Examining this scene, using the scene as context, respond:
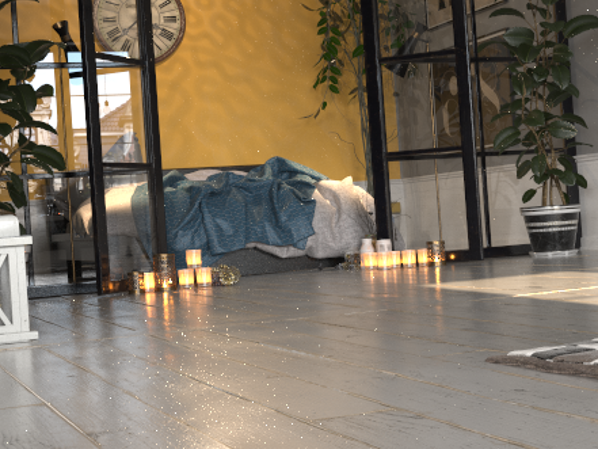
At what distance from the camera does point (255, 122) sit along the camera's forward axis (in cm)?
958

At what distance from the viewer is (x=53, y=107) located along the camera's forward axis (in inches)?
253

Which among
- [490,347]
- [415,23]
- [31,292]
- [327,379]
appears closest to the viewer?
[327,379]

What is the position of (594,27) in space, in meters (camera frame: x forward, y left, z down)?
(6.71, -1.68, -1.12)

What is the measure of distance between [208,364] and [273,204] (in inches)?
181

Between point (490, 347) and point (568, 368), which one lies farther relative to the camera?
point (490, 347)

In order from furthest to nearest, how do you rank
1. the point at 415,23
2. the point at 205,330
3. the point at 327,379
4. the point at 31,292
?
1. the point at 415,23
2. the point at 31,292
3. the point at 205,330
4. the point at 327,379

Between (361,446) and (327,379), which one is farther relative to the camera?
(327,379)

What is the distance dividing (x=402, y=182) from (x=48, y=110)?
6.64ft

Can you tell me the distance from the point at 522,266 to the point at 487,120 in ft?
5.00

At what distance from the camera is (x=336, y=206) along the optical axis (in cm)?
750

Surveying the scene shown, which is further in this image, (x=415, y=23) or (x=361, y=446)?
(x=415, y=23)

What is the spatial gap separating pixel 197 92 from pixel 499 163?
3001 mm

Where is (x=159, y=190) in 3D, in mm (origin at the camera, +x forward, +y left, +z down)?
(6564, 751, -185)

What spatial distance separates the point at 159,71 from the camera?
9.33 metres

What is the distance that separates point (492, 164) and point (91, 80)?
101 inches

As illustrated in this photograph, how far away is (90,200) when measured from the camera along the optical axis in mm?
6479

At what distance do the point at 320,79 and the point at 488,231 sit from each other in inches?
116

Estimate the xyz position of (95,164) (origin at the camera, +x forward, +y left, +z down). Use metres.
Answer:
(6.03, 1.00, -0.30)

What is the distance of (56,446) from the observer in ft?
6.03

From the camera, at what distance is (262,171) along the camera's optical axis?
7.82 m

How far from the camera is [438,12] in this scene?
6.83 m

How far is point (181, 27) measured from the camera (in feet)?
30.7
